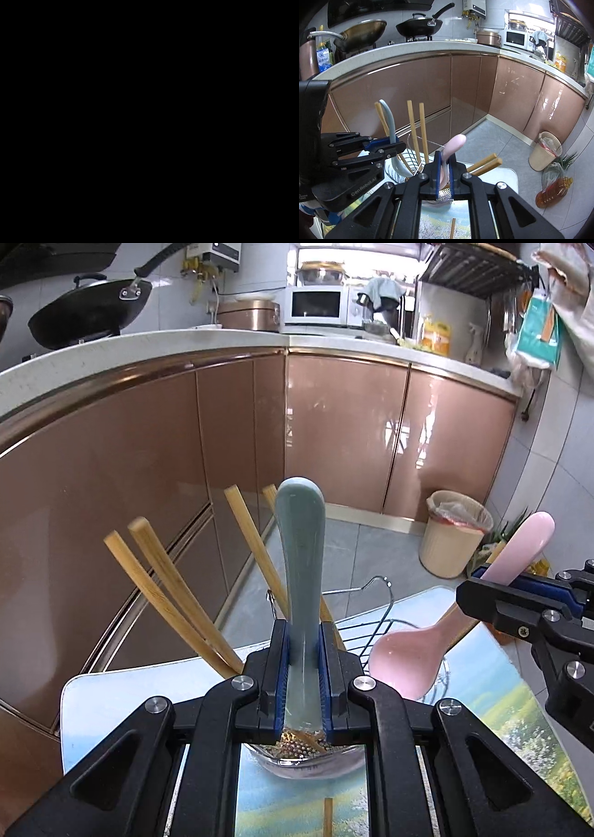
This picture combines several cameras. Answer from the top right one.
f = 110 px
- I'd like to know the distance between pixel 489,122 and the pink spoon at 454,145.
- Pixel 489,122 and the pink spoon at 454,145 sit about 122.6 centimetres from each other.
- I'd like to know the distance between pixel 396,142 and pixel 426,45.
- Pixel 396,142 and pixel 426,45 sit about 42.0 centimetres from each other.
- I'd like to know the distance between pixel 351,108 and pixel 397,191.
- Pixel 351,108 and pixel 397,191 sit about 41.6 centimetres from each other.
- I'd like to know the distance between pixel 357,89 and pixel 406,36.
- Pixel 357,89 and pixel 406,36 sit about 53.1 centimetres from each other.
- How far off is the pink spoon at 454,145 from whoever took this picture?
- The camera is separated from the pink spoon at 454,145 by 10.3 centimetres.
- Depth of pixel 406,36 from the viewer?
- Along the camera's viewing axis, pixel 406,36 is 55.4 centimetres out.
